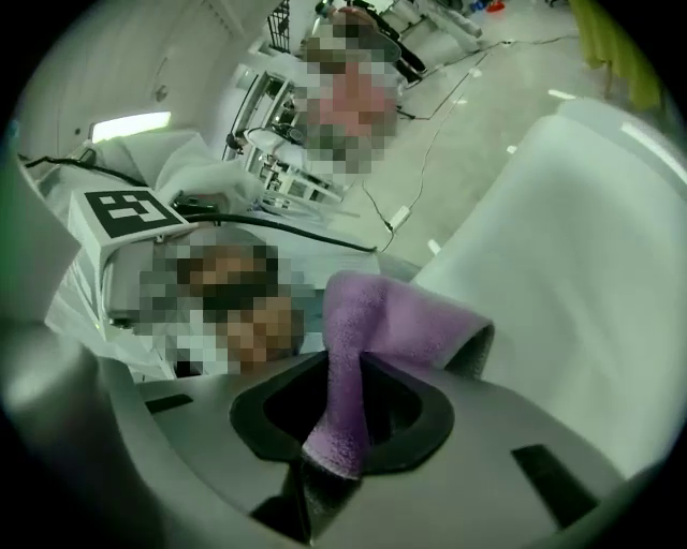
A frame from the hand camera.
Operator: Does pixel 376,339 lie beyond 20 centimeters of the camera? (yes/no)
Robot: No.
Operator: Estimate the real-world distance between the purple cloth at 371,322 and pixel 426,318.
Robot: The 3D distance between the purple cloth at 371,322 and pixel 426,318 comes to 3.8 centimeters.
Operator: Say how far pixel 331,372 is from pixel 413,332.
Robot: Pixel 331,372 and pixel 413,332 are 6.0 centimeters apart.
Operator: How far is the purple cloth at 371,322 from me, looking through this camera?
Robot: The depth of the purple cloth at 371,322 is 10.4 centimeters.
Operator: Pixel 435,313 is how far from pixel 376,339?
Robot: The straight-line distance between pixel 376,339 and pixel 435,313 is 4.4 centimeters.
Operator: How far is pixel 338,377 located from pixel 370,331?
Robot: A string stretched from pixel 338,377 to pixel 370,331 would measure 3.6 centimeters.
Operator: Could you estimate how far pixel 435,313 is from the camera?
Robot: In camera coordinates, pixel 435,313 has a depth of 10.1 centimeters.
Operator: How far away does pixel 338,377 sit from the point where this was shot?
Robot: The picture puts pixel 338,377 at a depth of 9.0 centimeters.
